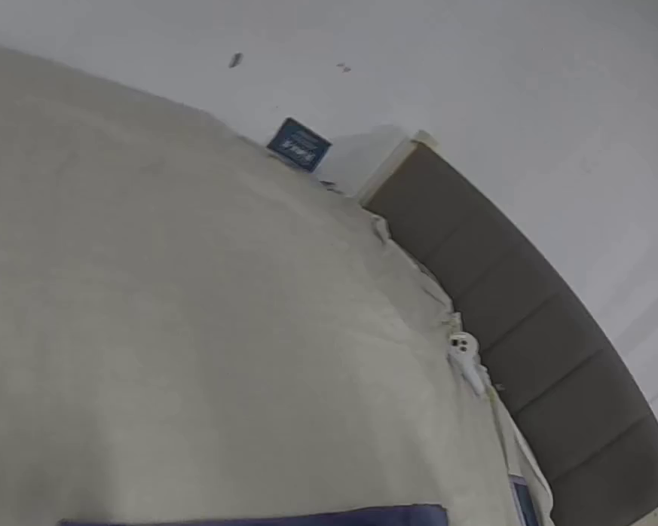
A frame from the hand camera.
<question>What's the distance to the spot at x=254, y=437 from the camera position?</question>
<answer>323 mm</answer>
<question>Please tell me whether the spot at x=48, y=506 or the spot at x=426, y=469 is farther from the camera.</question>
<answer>The spot at x=426, y=469</answer>
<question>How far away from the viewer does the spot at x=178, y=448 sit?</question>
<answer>259 mm</answer>
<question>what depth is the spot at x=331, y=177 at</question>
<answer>1405 mm</answer>
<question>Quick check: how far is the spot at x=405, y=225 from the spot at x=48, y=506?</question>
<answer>1172 mm</answer>
